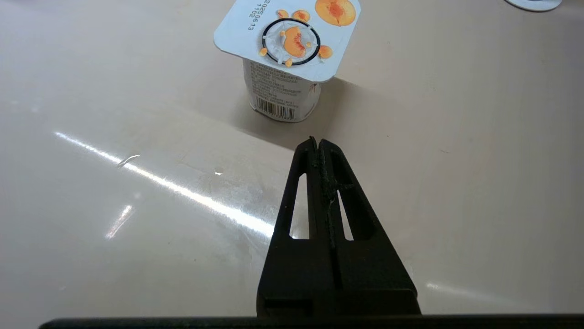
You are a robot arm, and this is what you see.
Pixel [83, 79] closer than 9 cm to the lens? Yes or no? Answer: no
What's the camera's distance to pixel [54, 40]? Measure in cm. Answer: 23.7 cm
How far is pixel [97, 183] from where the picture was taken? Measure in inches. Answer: 7.3 in
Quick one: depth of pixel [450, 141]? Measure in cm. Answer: 20.0 cm
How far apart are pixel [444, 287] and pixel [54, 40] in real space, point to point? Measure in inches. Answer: 12.9 in
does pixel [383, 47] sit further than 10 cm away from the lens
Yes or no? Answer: yes
